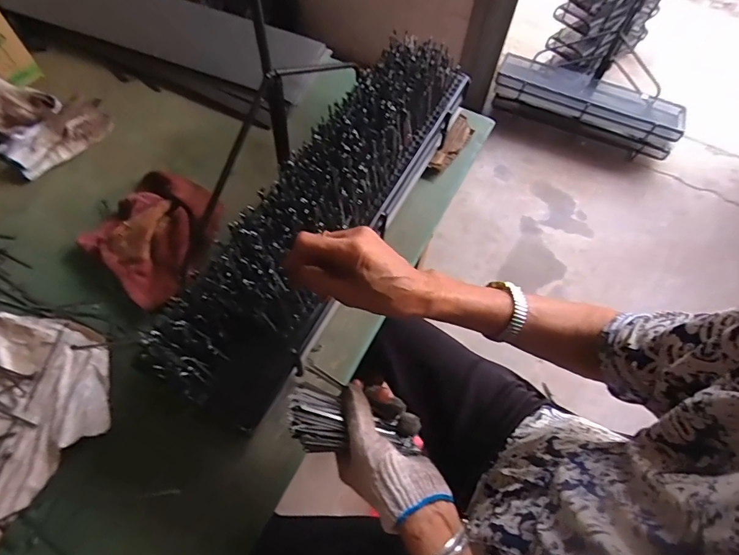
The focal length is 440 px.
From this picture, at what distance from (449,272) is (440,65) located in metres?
0.78

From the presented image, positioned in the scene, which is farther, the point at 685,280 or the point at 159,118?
the point at 685,280

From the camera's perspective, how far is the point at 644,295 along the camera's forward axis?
4.545 ft

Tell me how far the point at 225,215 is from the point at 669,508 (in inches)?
23.51

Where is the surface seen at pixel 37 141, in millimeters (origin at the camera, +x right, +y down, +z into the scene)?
(-524, -214, 695)

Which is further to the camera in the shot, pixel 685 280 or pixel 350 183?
pixel 685 280

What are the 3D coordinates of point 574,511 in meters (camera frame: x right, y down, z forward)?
(0.151, 0.172, 0.323)

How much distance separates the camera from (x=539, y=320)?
1.429 ft

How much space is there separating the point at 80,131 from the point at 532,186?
125.8 centimetres

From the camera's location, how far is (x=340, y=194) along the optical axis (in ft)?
1.71

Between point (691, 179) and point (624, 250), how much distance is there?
1.388 feet

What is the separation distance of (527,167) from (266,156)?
1056 mm

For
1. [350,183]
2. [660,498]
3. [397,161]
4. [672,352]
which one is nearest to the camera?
[660,498]

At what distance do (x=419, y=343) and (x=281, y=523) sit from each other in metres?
0.31

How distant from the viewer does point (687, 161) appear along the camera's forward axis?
60.72 inches

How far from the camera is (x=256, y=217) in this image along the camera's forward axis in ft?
1.65

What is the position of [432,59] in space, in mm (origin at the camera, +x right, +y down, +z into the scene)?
(92, -321, 648)

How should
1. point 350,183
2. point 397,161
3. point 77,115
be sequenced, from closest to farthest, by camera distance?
point 350,183 → point 397,161 → point 77,115

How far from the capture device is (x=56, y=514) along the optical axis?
0.47 m

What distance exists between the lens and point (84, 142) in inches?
28.12

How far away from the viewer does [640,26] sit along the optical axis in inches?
71.08

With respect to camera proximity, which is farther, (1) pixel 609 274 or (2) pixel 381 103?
(1) pixel 609 274

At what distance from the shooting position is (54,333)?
55.6 centimetres
